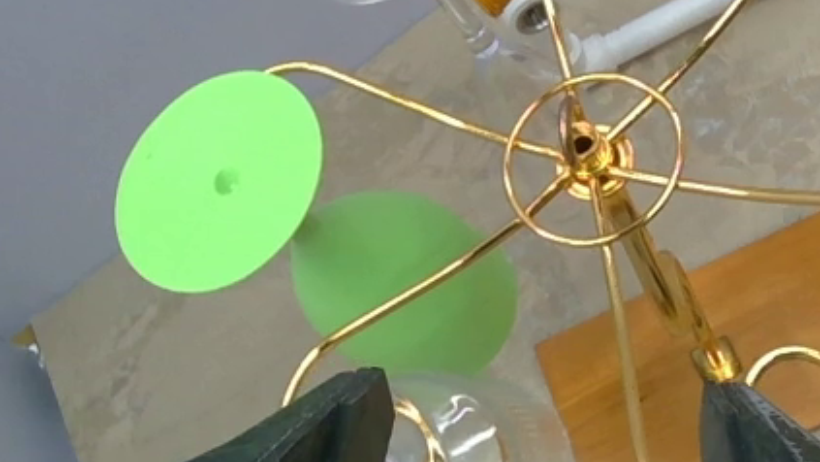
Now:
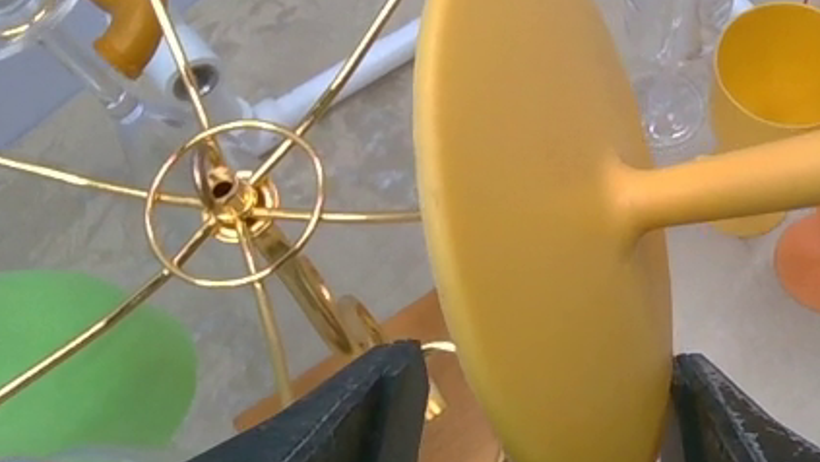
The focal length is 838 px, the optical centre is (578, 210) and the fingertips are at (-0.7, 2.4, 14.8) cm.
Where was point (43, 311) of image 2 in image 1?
[398, 235]
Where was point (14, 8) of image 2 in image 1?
out of view
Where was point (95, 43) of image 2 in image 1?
out of view
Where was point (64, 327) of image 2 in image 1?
[414, 252]
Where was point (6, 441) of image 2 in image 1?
[360, 349]
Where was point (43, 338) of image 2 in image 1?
[397, 261]
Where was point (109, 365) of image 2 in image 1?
[447, 293]
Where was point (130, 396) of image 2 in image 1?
[461, 324]
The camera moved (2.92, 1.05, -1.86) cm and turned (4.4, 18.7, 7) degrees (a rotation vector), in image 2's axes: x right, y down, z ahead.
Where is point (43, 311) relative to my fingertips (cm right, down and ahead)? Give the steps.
Match in image 1: (398, 235)
Lens distortion: too large to triangulate
Depth by eye ≈ 30.7 cm
Right of the camera ≈ -19.8 cm
Down from the camera ≈ 3.7 cm
Offset = (right, down, depth) - fingertips = (-19.8, 3.7, 30.7) - (-0.7, 2.4, 14.8) = (-19.1, 1.3, 15.9) cm
Between the fingers? no
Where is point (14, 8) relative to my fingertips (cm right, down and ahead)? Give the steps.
Match in image 1: out of view, so can't triangulate
Depth by eye ≈ 27.1 cm
Right of the camera ≈ -18.5 cm
Down from the camera ≈ -6.6 cm
Offset = (right, down, depth) - fingertips = (-18.5, -6.6, 27.1) - (-0.7, 2.4, 14.8) = (-17.8, -9.0, 12.3) cm
Between the fingers? no
